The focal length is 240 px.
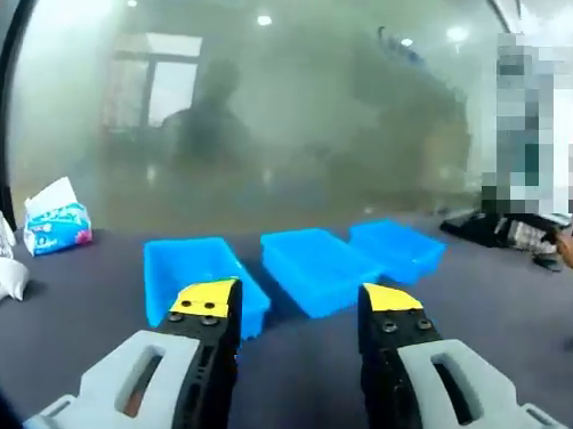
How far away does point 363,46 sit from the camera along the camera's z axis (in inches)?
19.08

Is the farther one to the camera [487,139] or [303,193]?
[487,139]

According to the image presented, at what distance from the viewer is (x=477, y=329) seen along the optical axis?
0.23 metres

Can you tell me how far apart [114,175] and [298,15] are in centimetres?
50.6

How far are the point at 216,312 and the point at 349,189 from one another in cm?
57.7

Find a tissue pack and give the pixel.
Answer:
(55, 225)

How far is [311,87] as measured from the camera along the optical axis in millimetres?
475

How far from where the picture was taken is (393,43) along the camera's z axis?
20.32 inches

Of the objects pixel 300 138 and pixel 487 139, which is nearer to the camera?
pixel 300 138

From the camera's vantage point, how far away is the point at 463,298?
30.3 cm

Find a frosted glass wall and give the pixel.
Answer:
(274, 122)

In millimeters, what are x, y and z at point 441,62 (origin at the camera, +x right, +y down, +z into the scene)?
(561, -537, 616)

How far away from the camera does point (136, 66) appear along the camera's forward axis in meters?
0.32

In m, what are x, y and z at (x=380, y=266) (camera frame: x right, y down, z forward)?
(0.131, 0.076, 0.320)

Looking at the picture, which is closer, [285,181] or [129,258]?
[129,258]

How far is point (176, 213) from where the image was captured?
45.3cm

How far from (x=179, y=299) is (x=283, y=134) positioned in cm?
45.2

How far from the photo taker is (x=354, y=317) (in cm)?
28.5

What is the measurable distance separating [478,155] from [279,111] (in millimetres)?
1111
